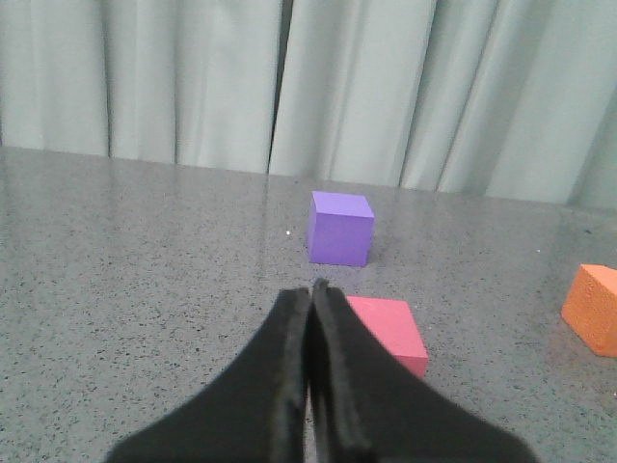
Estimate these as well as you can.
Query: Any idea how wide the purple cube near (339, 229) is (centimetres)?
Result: 6.7 centimetres
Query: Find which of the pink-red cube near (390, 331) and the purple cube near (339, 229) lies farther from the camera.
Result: the purple cube
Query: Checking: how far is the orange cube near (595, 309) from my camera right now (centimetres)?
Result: 42.8 centimetres
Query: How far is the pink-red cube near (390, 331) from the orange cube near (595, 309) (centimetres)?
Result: 22.8 centimetres
